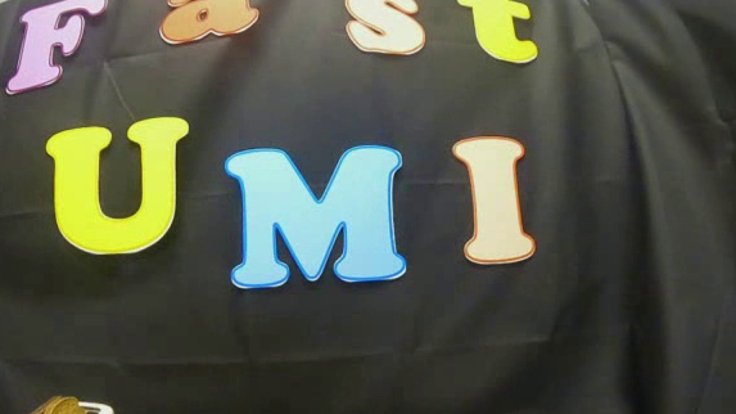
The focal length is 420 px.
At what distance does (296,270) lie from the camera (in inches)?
29.86

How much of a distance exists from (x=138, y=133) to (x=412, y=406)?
2.827 ft

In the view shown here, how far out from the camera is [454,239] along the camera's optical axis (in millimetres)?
823

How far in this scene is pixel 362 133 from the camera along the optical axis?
0.826 m

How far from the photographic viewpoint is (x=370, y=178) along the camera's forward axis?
0.814 meters

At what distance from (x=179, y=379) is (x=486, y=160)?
82.2 cm

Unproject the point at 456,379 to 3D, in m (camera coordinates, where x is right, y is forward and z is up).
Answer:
(0.200, 0.783, -0.398)

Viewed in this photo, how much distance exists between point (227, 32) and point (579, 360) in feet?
3.794

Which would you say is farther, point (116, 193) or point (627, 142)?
point (627, 142)

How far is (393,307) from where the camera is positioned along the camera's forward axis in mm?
783

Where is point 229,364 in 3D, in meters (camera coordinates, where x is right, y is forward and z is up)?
(-0.265, 0.712, -0.345)

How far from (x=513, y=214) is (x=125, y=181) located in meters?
0.805

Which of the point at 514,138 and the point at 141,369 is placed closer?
the point at 141,369

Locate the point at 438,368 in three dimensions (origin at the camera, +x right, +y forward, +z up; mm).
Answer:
(157, 780, -366)

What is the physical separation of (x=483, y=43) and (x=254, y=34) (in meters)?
0.526

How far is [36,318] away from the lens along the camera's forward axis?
61.1 cm

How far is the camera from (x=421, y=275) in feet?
2.629

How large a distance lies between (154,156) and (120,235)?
194mm

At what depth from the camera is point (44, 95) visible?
0.664 m

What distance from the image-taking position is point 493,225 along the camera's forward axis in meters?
0.842

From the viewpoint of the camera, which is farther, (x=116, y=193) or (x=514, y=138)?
(x=514, y=138)
